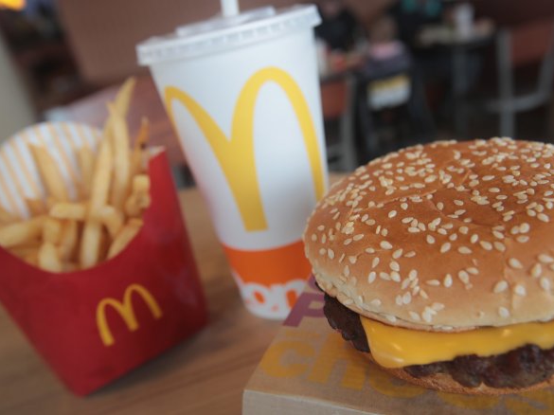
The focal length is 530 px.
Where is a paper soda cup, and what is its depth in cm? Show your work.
Pixel: (251, 139)
Edges: (228, 17), (282, 315)
Apparent size = √((282 - 228)² + (315 - 17)²) = 303 px
Actual size ≈ 13.3 cm
Depth = focal length × actual size / apparent size = 530 × 13.3 / 303 = 23.3 cm
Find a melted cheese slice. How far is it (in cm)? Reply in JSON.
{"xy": [509, 338], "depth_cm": 16.6}
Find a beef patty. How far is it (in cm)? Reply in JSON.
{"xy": [494, 365], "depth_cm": 16.8}
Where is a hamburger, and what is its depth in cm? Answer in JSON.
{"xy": [485, 263], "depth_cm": 16.4}
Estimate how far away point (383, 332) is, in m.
0.18
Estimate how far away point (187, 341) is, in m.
0.26
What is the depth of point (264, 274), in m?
0.25
